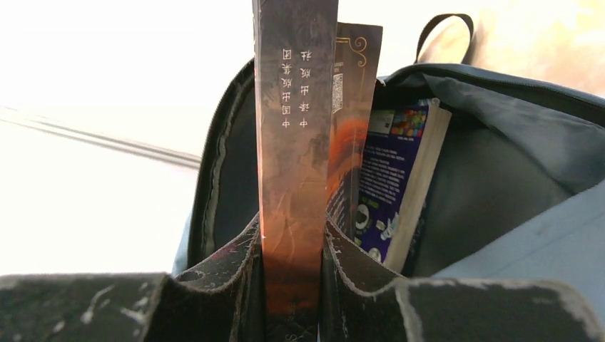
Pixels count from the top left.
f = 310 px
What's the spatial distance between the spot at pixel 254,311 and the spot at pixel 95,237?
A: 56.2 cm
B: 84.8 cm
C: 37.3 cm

B

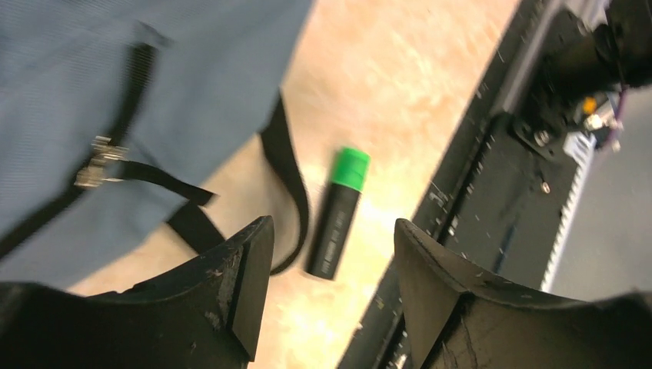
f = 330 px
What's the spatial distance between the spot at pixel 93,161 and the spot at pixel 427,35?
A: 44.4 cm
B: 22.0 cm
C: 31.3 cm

C

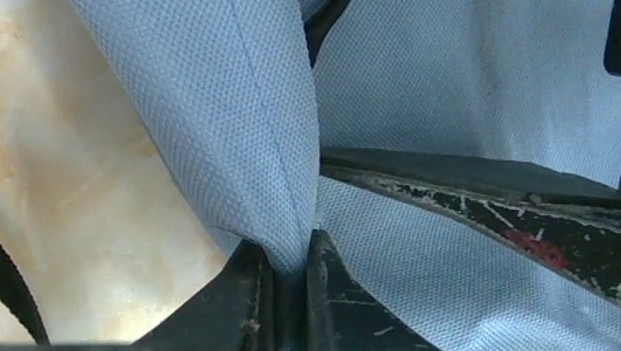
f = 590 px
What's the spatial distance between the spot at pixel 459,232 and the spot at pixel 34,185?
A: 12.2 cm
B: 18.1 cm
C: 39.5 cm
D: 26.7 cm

A

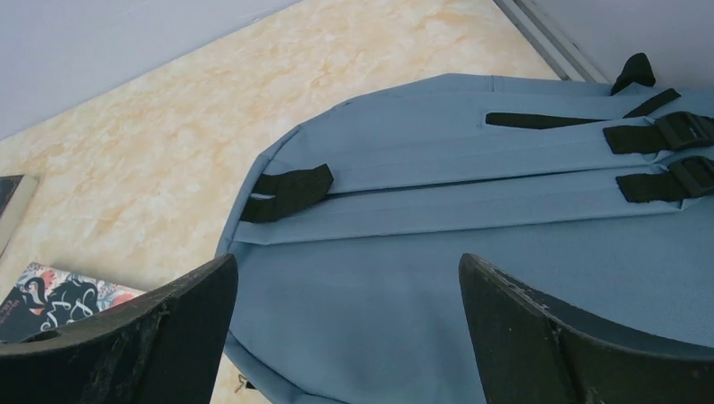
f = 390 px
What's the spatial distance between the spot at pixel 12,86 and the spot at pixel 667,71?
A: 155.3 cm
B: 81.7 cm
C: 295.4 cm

B

